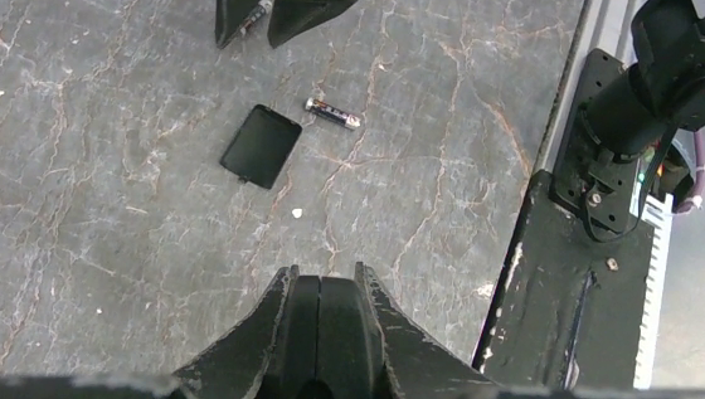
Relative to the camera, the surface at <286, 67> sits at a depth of 419mm.
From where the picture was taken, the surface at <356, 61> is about 445mm away.
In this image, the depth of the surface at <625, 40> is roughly 580mm.
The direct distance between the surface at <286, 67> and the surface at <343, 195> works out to 114mm.
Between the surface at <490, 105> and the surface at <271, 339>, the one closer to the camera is the surface at <271, 339>.
